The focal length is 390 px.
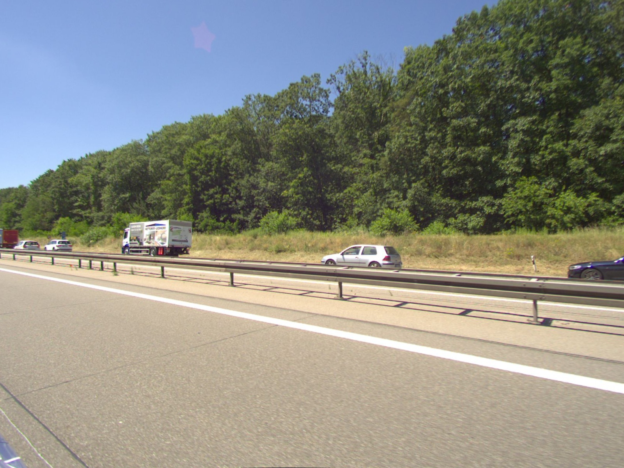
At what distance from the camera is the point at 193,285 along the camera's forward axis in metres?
12.0

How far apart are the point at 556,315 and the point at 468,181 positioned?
108 feet

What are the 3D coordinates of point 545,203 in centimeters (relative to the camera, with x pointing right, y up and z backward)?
(1935, 245, -3361)

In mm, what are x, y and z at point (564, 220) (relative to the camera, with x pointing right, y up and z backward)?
(19542, 1006, -31454)

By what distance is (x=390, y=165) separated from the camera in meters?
43.6

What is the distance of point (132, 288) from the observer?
11.3m

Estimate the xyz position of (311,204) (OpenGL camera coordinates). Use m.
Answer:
(-0.19, 3.82, -50.97)

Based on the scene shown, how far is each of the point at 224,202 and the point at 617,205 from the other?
1909 inches

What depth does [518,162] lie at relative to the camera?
3414cm

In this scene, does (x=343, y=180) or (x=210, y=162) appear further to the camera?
(x=210, y=162)

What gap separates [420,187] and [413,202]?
7.28ft

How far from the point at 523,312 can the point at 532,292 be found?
1485mm

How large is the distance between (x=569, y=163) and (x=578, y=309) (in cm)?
2913

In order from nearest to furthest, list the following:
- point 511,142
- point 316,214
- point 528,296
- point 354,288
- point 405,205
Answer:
point 528,296 < point 354,288 < point 511,142 < point 405,205 < point 316,214

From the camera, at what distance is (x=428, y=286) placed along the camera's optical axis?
7586 mm

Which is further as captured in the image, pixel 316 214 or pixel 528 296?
pixel 316 214

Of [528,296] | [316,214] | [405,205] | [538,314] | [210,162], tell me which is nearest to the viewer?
[528,296]

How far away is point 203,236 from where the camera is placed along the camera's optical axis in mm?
35700

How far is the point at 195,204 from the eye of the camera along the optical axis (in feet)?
224

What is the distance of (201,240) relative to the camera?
117ft

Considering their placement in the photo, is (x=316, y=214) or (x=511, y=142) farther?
(x=316, y=214)

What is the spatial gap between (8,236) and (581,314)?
8853 cm

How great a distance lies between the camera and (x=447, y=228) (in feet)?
134
